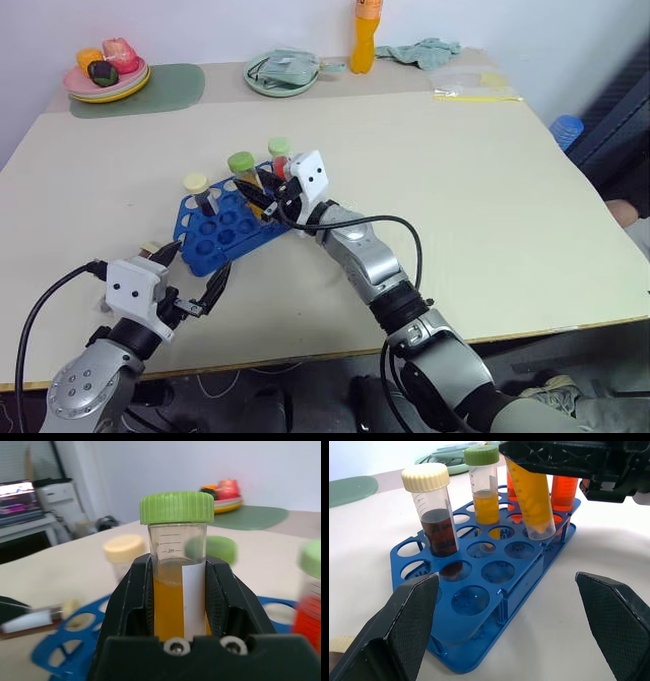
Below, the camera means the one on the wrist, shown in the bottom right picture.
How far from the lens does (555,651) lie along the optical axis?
0.501 ft

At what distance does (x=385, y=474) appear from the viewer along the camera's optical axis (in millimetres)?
569

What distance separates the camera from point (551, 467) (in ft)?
0.447

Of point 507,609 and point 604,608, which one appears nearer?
point 604,608

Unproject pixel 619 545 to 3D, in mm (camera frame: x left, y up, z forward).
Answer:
(-161, 20, 246)

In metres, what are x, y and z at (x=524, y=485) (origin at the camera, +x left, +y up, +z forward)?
(-0.029, 0.065, 0.167)

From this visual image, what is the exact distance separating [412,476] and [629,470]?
144mm

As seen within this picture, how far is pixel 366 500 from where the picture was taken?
0.428m

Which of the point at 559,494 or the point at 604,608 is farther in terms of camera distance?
the point at 559,494

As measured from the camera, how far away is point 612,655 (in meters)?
0.074

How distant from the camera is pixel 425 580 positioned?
8.4 cm

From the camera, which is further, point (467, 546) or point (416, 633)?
point (467, 546)

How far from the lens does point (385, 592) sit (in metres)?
0.213

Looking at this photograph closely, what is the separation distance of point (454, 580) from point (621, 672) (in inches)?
5.08

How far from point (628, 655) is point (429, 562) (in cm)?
15.7

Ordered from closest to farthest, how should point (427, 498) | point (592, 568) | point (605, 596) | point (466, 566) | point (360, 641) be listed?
point (360, 641) → point (605, 596) → point (427, 498) → point (466, 566) → point (592, 568)

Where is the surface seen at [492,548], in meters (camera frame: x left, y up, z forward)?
(-0.002, 0.013, 0.197)

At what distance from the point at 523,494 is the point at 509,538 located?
0.045m

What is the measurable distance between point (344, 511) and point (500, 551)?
37.5 centimetres

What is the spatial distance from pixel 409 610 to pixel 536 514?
0.147 metres

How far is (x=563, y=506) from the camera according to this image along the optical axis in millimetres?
236

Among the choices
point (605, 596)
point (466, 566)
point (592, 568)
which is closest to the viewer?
point (605, 596)

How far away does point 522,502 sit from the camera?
0.594 ft
